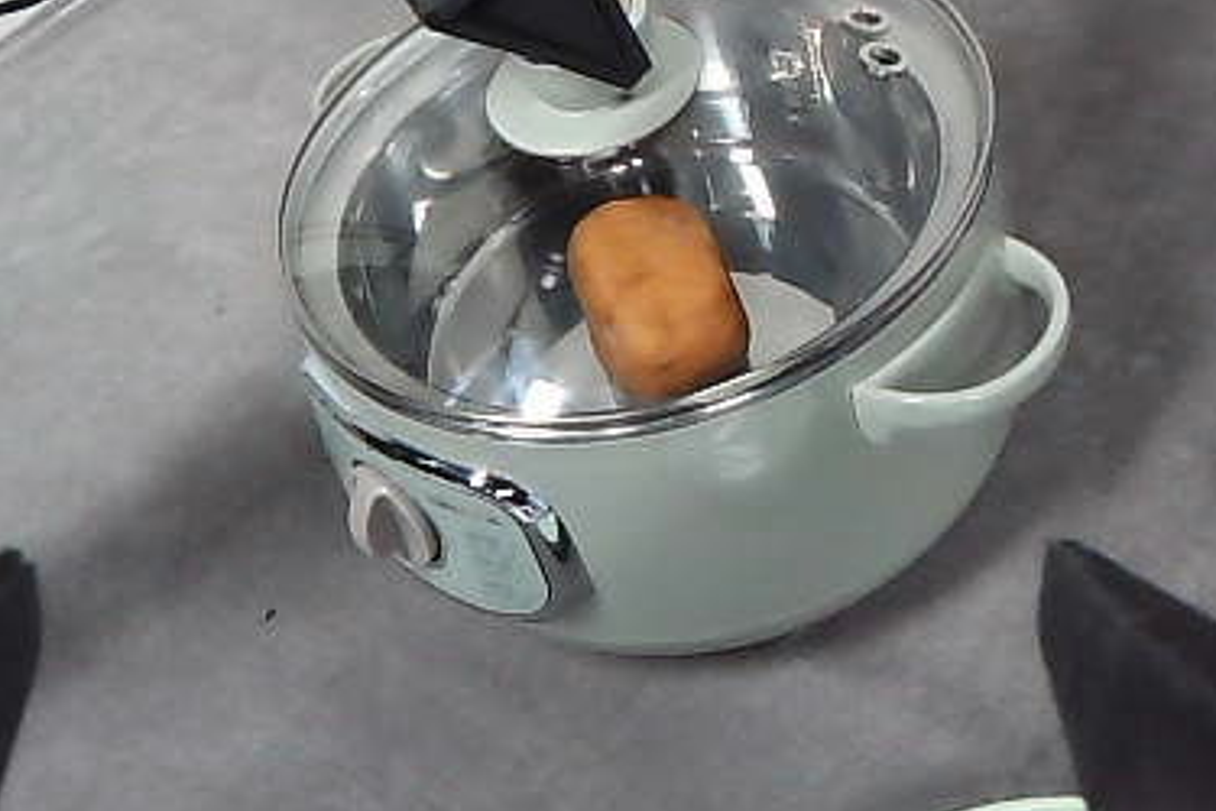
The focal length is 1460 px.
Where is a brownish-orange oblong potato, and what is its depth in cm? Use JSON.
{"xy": [653, 280], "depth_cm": 49.4}
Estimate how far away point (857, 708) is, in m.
0.473
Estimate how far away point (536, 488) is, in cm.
42.7
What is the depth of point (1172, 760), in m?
0.102
